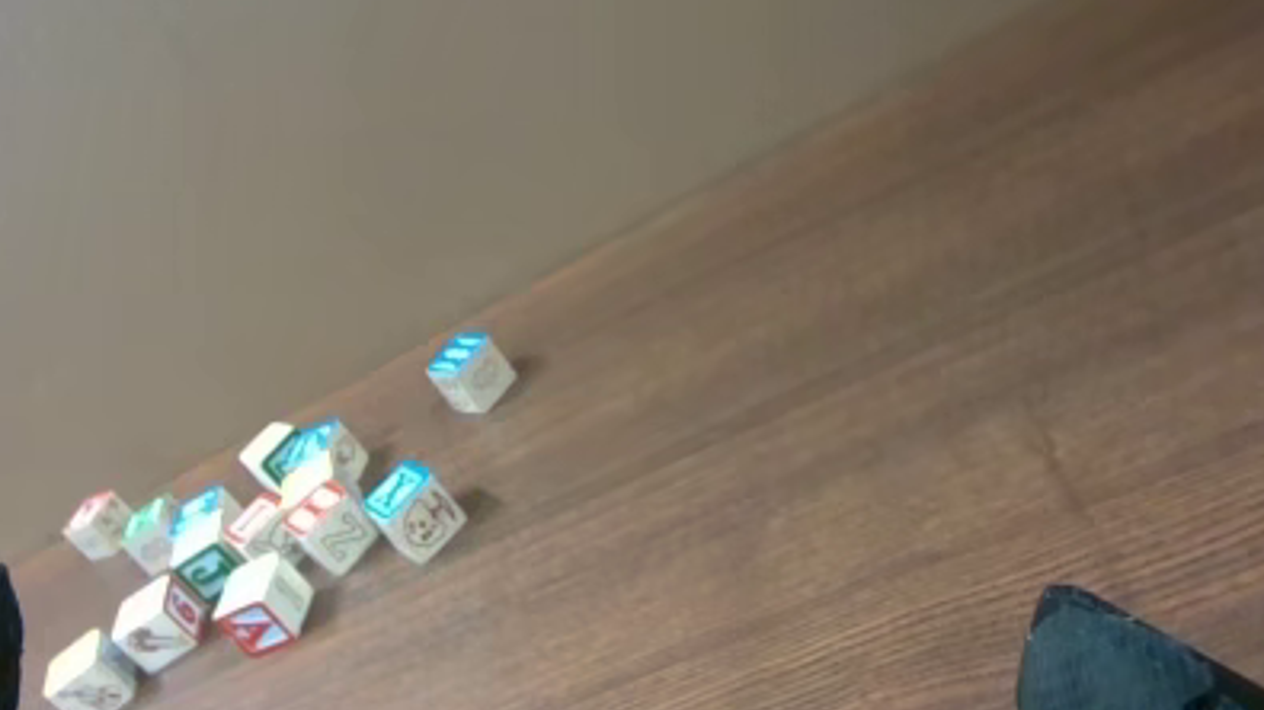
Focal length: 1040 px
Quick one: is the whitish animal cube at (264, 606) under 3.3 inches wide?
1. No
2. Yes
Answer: 2
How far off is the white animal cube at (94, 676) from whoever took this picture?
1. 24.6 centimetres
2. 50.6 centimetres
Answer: 2
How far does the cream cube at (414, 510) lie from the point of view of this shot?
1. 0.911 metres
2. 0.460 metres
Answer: 2
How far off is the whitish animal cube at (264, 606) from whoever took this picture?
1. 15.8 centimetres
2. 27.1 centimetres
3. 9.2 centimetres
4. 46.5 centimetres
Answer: 4
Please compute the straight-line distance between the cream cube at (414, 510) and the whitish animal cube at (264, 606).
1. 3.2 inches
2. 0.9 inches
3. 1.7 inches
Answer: 1
